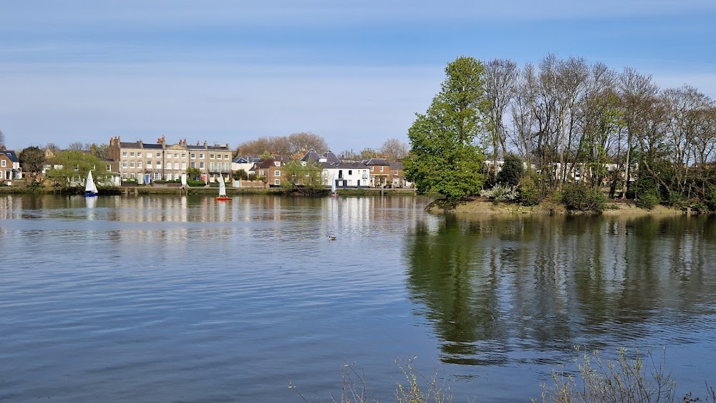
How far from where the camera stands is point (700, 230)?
152 ft

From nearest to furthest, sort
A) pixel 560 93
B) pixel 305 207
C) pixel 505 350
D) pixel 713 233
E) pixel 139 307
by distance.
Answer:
pixel 505 350
pixel 139 307
pixel 713 233
pixel 560 93
pixel 305 207

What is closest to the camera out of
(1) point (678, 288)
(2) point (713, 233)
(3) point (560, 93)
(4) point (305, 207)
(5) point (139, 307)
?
(5) point (139, 307)

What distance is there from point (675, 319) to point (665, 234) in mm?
28527

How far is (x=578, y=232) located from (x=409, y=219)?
673 inches

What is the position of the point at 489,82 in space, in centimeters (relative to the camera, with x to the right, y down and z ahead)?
(1441, -1304, 7181)

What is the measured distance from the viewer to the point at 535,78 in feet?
230

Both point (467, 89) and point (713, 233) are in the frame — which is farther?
point (467, 89)

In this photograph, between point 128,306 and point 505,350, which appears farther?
point 128,306

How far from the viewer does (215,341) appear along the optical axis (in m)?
14.9

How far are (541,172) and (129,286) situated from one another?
55.8 meters

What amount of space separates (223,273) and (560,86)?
167ft

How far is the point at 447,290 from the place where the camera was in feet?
70.2

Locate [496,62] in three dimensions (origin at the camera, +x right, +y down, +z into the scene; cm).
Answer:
(1529, -1533, 7225)

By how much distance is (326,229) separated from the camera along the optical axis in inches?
1796

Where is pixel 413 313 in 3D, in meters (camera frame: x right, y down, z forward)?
(1.53, 3.08, 18.08)

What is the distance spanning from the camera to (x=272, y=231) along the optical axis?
4338cm

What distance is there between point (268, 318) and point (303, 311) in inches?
51.3

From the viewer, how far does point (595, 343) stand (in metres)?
14.9

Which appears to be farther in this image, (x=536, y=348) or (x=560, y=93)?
(x=560, y=93)

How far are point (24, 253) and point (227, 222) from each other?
22446mm

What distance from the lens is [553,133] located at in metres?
70.3

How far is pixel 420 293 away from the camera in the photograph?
21.0 metres
